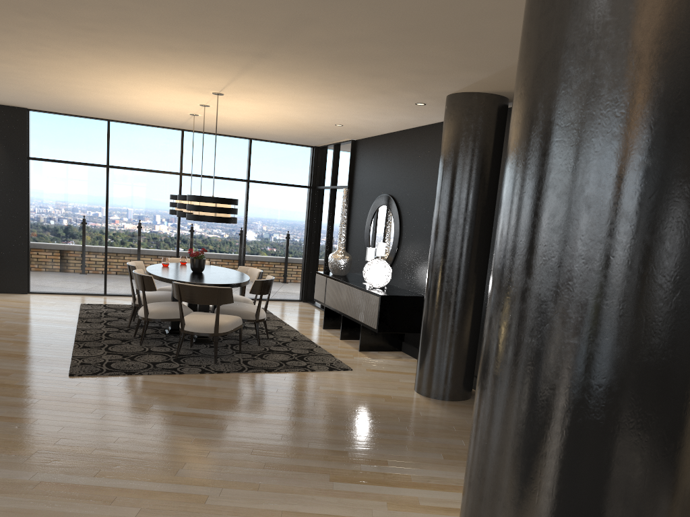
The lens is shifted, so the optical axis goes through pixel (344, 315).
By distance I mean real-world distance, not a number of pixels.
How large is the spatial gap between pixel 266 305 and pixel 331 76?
3088 mm

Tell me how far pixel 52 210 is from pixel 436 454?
24.7ft

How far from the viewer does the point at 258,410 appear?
480 centimetres

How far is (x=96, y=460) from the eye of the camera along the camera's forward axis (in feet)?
12.0

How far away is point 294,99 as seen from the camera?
6.12m

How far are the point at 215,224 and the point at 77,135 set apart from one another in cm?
245

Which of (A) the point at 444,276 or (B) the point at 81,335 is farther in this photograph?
(B) the point at 81,335

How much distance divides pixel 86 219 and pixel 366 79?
608cm

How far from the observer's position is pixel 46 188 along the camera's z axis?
901 cm

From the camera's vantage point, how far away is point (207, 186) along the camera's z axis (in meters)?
9.84

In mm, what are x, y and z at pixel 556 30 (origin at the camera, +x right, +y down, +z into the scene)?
(468, -630, 1314)

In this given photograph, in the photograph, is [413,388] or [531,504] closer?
[531,504]

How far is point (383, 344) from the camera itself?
729 centimetres

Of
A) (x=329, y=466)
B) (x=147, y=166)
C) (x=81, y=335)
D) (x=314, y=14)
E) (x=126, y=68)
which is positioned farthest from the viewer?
(x=147, y=166)

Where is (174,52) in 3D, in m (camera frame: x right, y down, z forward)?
(-1.32, -2.04, 4.61)

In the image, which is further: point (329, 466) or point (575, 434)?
point (329, 466)

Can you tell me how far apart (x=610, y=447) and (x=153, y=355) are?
5397 millimetres

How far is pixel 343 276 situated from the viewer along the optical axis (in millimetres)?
8326

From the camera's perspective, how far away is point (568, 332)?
135cm

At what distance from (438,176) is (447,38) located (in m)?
1.80

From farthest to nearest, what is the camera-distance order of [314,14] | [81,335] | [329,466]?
1. [81,335]
2. [329,466]
3. [314,14]

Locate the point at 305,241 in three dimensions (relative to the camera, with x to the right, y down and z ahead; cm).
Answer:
(-70, -132, 1056)

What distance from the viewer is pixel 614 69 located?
4.09 ft
